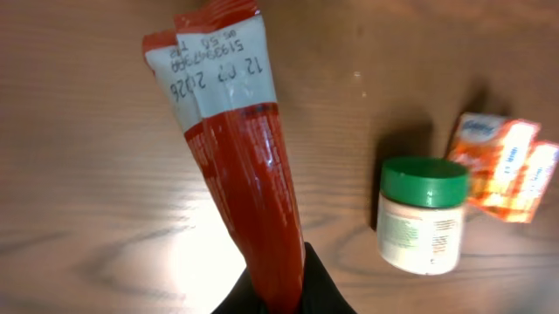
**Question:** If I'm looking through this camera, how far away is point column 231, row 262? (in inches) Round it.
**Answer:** 10 in

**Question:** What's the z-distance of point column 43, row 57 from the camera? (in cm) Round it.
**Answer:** 18 cm

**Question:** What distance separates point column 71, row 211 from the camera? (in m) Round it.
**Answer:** 0.21 m

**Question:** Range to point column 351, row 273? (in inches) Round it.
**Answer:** 11 in

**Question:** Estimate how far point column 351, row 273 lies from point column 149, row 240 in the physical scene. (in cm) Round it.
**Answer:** 19 cm

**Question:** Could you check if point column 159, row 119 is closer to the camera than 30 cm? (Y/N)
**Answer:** Y

